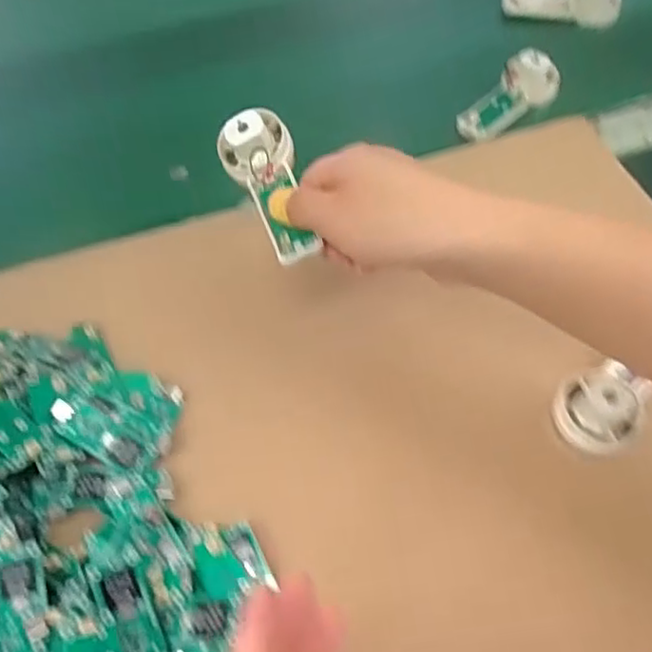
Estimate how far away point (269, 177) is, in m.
0.330
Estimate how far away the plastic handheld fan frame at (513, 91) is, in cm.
47.7
